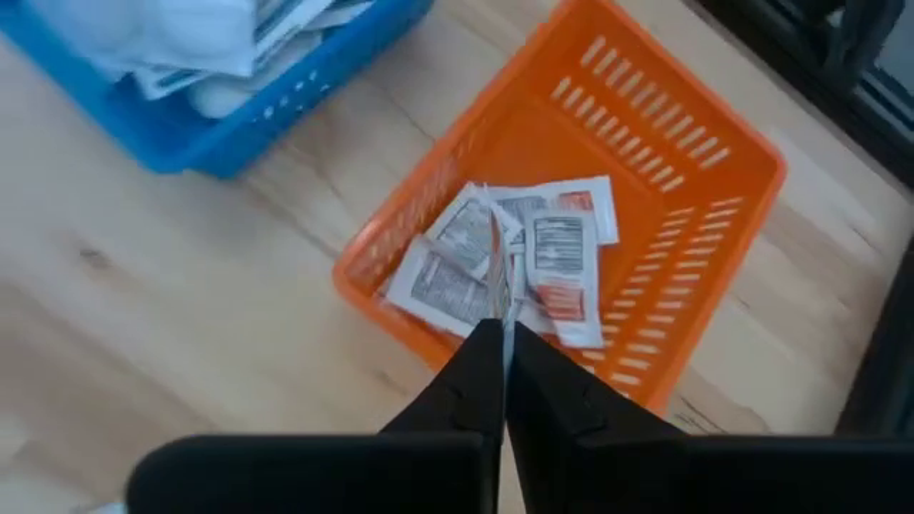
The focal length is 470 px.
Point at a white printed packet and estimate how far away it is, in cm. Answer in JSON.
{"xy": [560, 252], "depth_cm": 20.9}
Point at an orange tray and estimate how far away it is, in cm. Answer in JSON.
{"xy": [591, 109], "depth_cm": 22.2}
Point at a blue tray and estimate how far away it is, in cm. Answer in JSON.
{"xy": [132, 116], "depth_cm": 15.8}
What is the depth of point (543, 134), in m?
0.227
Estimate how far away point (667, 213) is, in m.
0.234
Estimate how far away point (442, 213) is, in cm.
20.6
